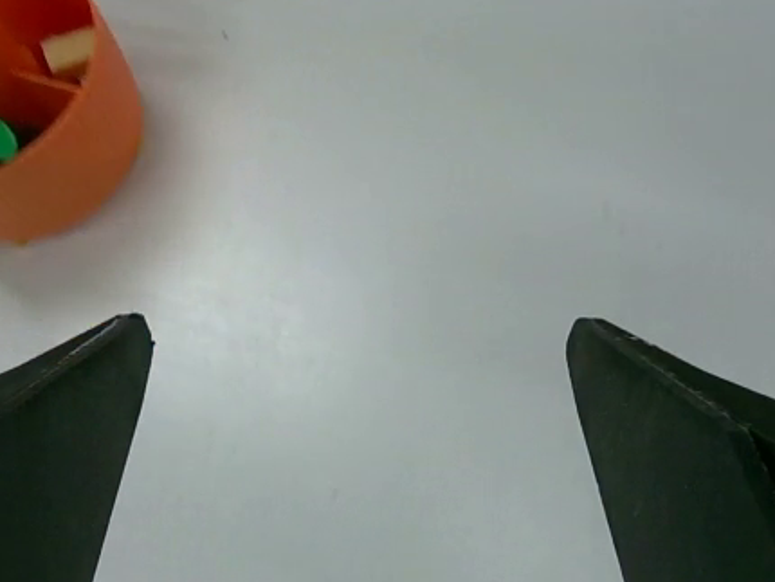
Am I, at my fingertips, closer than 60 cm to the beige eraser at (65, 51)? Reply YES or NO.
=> YES
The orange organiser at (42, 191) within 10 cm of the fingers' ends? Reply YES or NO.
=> NO
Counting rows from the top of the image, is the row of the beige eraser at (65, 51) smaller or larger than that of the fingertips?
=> smaller
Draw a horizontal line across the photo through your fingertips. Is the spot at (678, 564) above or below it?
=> below
